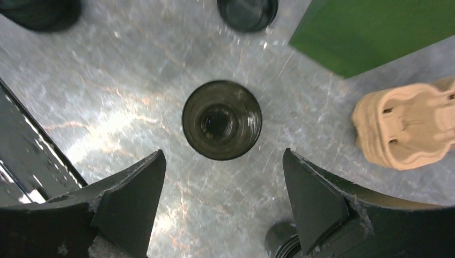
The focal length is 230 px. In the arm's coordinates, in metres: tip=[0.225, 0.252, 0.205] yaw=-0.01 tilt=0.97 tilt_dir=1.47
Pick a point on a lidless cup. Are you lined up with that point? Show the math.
Lidless cup: at (221, 119)
Spot straight below the gripper: (212, 152)
Offset right in the picture ≈ 0.020 m
Offset up in the picture ≈ 0.047 m
Picture right, in the arm's axes = (cos(yaw), sin(yaw)) = (cos(-0.01), sin(-0.01)) = (1.000, -0.010)
Picture up, in the arm's axes = (-sin(yaw), cos(yaw)) = (0.010, 1.000)
Move = offset right · picture right + offset up · picture up = 0.020 · (1.000, -0.010) + 0.047 · (0.010, 1.000) = (0.020, 0.047) m
New position = tip + move = (0.225, 0.252) + (0.020, 0.047) = (0.245, 0.299) m
Length of the move = √(0.020² + 0.047²) = 0.051 m
Lined up (within 0.02 m)? 0.051 ≥ 0.02, so no
